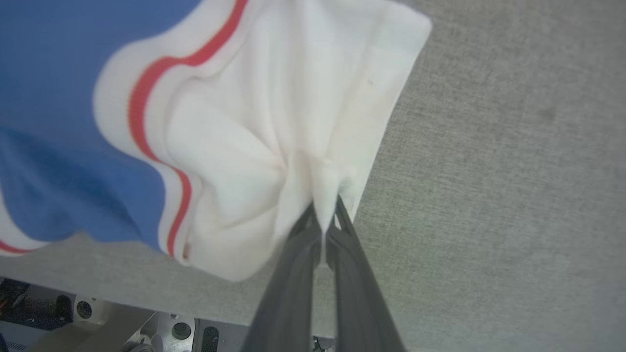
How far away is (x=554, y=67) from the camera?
9.6cm

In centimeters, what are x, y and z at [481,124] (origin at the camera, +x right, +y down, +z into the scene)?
(7.0, -2.0, 9.9)

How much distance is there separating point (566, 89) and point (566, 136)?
0.066 ft

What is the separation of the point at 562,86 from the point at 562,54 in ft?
0.045

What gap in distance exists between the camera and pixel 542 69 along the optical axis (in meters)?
0.096

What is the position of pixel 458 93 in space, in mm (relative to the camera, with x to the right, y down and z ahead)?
(60, -33, 98)

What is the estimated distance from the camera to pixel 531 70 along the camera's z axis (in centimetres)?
9.6

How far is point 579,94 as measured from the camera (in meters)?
0.098

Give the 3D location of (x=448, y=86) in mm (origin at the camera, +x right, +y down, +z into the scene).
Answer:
(55, -36, 98)

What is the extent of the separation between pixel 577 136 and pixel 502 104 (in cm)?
3.9

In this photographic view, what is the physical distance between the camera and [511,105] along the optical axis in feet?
0.321

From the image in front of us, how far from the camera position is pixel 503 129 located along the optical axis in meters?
0.099

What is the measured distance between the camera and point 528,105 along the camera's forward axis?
9.8 cm

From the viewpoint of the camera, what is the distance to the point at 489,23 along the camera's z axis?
9.5 cm

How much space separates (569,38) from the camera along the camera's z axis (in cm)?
9.6
